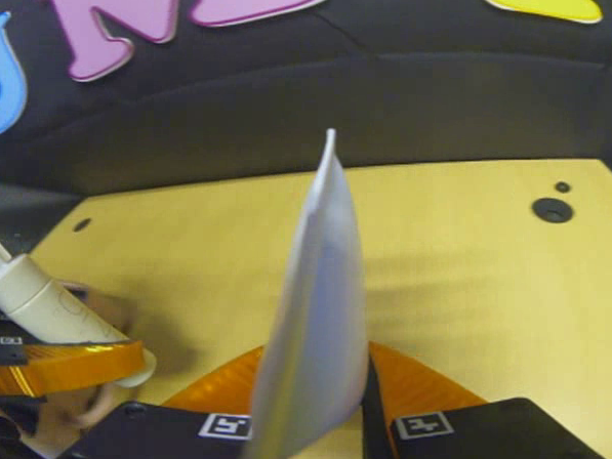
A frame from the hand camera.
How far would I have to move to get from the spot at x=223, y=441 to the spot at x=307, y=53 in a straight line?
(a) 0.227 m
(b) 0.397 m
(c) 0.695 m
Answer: b
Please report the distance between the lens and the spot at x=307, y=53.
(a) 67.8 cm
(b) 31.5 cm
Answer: b
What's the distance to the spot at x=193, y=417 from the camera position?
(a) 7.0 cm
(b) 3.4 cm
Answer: a
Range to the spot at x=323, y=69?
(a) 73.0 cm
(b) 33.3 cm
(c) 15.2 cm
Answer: b
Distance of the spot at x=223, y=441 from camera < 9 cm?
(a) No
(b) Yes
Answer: b
